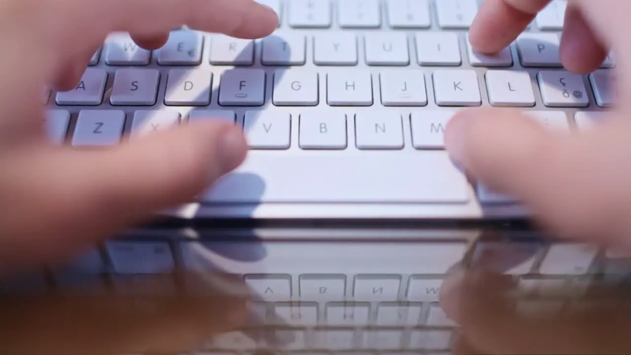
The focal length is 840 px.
1. Report the depth value at the white key cap seen at column 342, row 180. Give it in inches.
10.1
2. Find the distance between the a key seen at column 98, row 128 and the camera. Give it in inches.
10.3
3. Guess how far the surface at column 21, row 53 is from the lens. Give it in inches.
9.6
4. I want to know how far the surface at column 452, row 68 is from the camera. Give it in inches.
10.8
5. what is distance of the surface at column 288, row 107 to the camera
Give it in inches.
10.5
